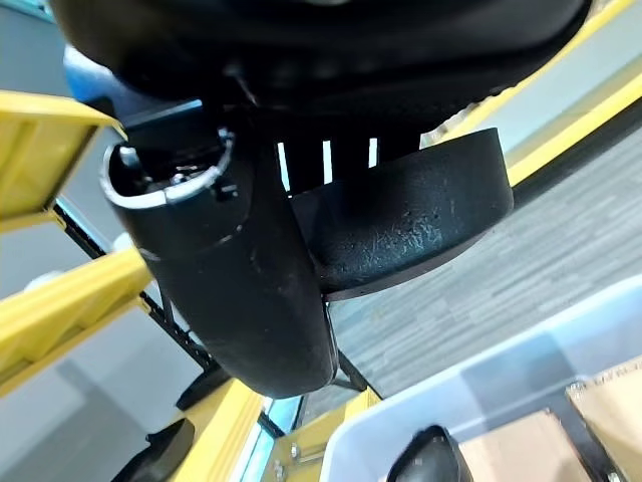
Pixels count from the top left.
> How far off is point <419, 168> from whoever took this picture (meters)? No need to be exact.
0.08 meters
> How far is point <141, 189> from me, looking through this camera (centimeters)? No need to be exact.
6 centimeters
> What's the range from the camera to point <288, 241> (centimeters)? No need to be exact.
7 centimeters
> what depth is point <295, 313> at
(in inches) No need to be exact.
3 inches
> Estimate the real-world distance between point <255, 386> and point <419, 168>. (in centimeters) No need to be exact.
7 centimeters
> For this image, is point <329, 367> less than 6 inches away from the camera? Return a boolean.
true
